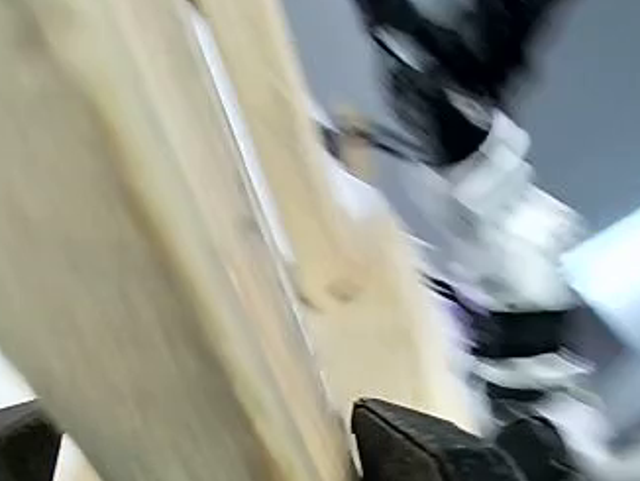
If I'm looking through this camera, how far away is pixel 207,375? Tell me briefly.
In this image, the depth of pixel 207,375 is roughly 55 millimetres.

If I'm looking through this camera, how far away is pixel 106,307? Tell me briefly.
In this image, the depth of pixel 106,307 is roughly 52 millimetres.

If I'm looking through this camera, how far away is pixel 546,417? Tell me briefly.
In this image, the depth of pixel 546,417 is roughly 445 millimetres.

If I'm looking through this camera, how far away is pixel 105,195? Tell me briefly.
In this image, the depth of pixel 105,195 is roughly 48 millimetres.

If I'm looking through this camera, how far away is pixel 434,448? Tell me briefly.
In this image, the depth of pixel 434,448 is roughly 71 millimetres.

